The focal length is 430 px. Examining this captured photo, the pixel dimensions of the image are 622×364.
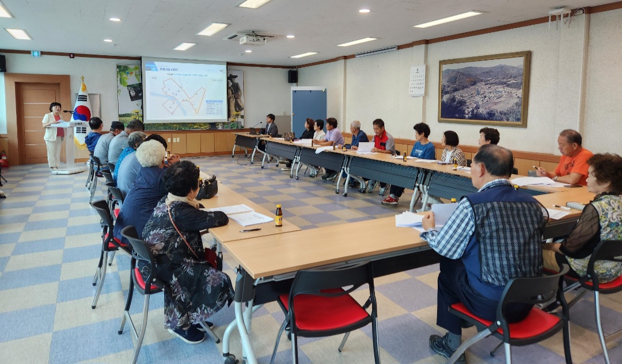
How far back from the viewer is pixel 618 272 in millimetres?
2490

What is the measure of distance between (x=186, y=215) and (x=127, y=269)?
178 centimetres

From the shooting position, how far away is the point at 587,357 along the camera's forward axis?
2480 millimetres

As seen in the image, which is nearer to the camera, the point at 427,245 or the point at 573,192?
the point at 427,245

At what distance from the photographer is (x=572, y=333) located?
275cm

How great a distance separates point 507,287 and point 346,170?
533 centimetres

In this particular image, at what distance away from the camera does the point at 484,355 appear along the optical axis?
98.8 inches

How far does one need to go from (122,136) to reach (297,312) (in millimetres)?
4383

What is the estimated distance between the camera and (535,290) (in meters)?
1.89

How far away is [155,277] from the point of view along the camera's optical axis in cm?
238

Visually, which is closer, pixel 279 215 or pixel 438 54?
pixel 279 215

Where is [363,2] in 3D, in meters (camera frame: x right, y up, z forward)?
(0.69, 2.39, 5.73)

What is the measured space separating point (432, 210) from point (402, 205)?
157 inches

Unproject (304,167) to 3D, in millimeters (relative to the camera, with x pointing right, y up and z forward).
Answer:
(-164, 370, 10648)

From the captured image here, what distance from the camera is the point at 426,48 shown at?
8.79 metres

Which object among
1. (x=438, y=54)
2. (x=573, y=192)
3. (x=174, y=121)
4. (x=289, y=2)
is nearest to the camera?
(x=573, y=192)

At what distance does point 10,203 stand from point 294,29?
209 inches

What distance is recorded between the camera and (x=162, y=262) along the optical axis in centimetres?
242

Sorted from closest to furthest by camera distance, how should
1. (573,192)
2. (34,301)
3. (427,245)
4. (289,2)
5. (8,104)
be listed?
1. (427,245)
2. (34,301)
3. (573,192)
4. (289,2)
5. (8,104)

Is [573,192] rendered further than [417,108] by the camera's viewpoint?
No

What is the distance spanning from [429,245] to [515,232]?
434mm

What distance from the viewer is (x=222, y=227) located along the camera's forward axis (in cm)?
268

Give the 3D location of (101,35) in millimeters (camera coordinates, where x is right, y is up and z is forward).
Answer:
(-4080, 2851, 8398)
